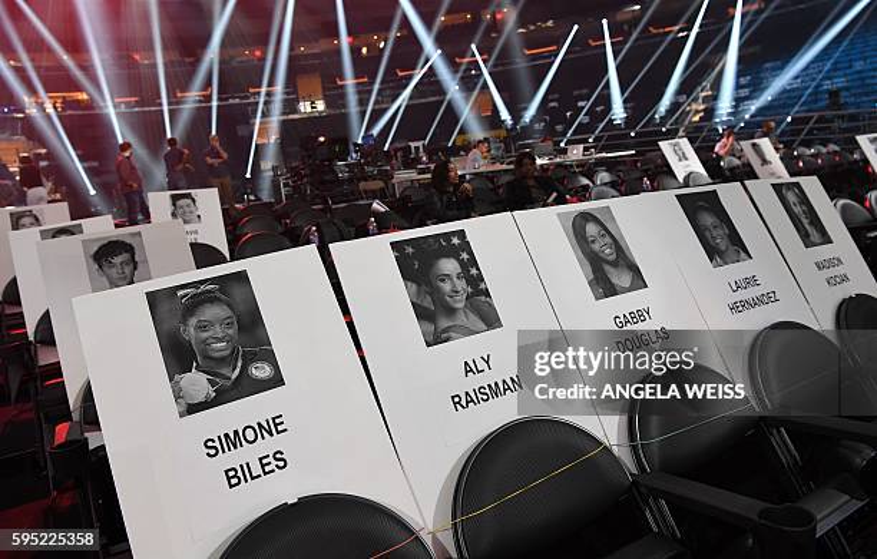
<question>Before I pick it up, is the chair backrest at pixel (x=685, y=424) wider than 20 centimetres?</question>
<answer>Yep.</answer>
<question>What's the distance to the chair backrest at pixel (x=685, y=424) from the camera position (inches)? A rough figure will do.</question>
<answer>117 inches.</answer>
